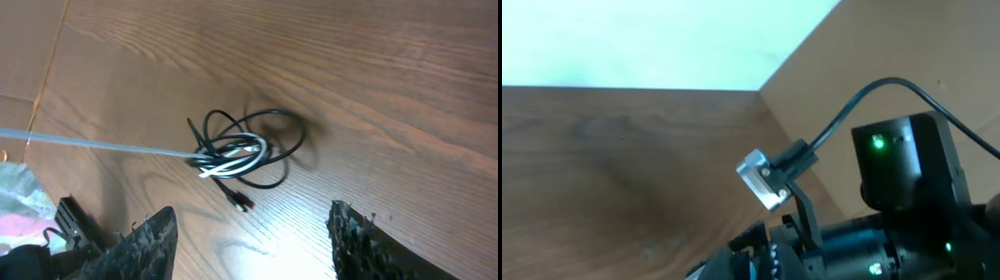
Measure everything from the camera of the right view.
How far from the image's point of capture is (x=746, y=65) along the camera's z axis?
930mm

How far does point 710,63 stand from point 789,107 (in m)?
0.271

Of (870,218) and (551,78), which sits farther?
(551,78)

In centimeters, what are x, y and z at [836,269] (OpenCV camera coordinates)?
(6.0, 9.1, 28.0)

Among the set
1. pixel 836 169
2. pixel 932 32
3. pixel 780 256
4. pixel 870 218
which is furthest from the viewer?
pixel 836 169

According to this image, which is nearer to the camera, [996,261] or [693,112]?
[996,261]

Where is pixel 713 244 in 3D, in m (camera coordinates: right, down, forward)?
(-0.061, 0.170, 0.652)

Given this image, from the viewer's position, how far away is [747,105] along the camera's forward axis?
100.3cm

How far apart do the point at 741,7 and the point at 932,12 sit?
0.390 meters

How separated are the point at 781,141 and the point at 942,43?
16.70 inches

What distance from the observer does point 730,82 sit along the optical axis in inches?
37.71

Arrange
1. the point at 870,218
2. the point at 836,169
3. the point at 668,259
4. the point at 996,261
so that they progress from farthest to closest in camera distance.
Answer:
1. the point at 836,169
2. the point at 668,259
3. the point at 870,218
4. the point at 996,261

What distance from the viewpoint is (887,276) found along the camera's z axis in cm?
28.0

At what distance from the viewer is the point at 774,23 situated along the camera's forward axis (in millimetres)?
843

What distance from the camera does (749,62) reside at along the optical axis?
0.926 meters

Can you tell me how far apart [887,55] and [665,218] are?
57.6 cm

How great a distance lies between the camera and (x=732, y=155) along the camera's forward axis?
833 mm

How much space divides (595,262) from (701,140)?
0.342m

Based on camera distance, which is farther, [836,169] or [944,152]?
[836,169]

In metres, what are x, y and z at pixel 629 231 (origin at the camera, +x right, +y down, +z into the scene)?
(-0.173, 0.130, 0.566)

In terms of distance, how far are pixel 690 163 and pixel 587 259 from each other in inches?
10.68

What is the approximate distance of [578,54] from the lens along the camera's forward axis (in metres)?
0.610

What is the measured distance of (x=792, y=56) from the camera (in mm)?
1000
